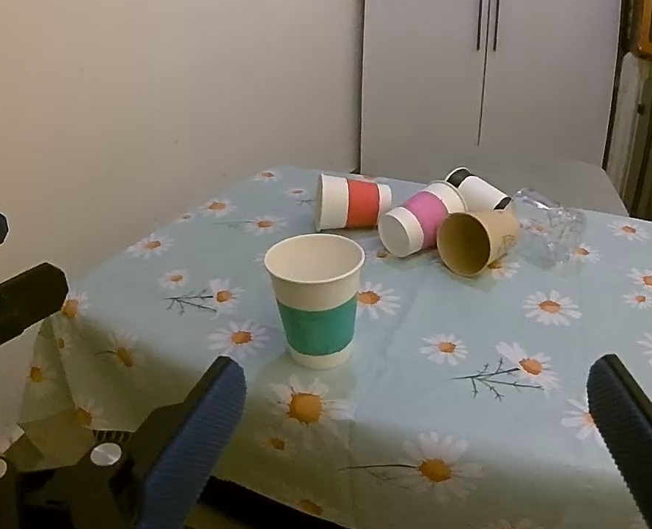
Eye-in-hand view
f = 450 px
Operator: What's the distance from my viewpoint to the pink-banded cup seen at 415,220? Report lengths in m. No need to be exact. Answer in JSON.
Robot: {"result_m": 0.49}
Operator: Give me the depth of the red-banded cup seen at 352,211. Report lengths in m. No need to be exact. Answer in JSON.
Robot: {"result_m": 0.56}
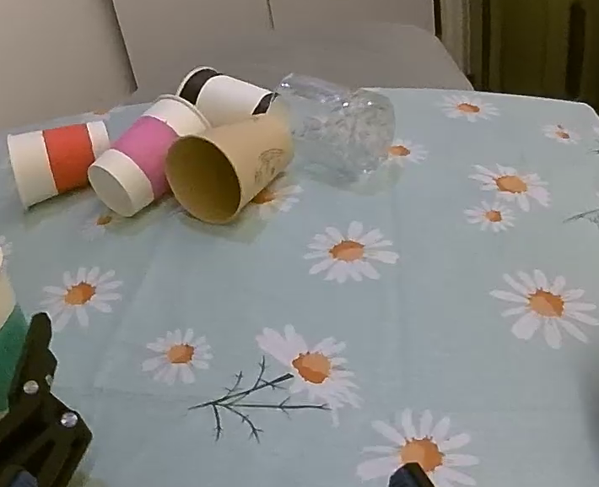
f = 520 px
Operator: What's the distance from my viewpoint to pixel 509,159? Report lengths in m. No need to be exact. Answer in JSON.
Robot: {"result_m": 0.43}
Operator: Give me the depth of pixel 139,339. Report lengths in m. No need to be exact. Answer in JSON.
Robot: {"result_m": 0.29}
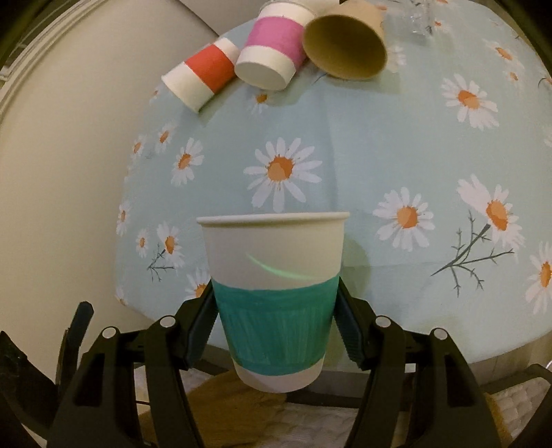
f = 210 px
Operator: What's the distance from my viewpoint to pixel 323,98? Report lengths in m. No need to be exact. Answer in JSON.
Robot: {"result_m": 0.16}
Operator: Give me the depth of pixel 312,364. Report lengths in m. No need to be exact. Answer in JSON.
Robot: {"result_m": 0.09}
